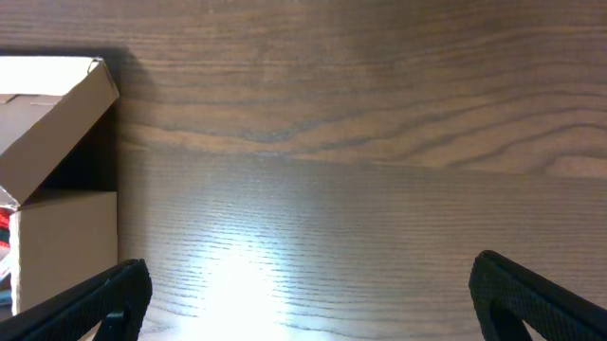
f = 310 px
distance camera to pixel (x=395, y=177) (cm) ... 27.8
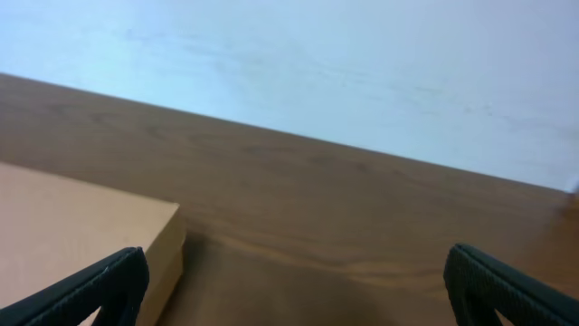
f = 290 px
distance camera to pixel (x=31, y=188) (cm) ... 26.0
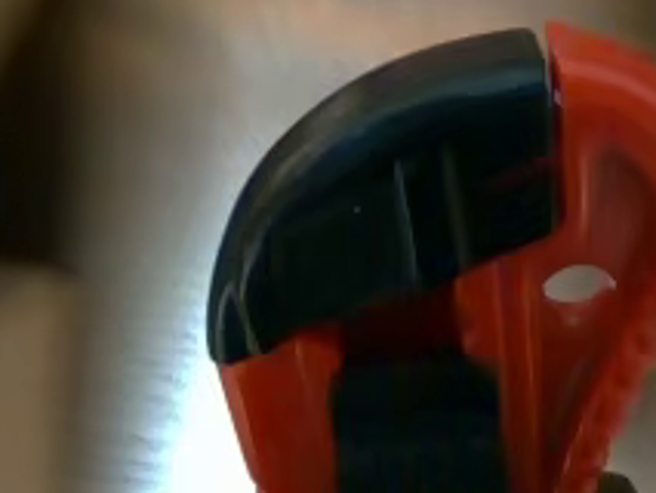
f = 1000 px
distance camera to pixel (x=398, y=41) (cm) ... 20.7
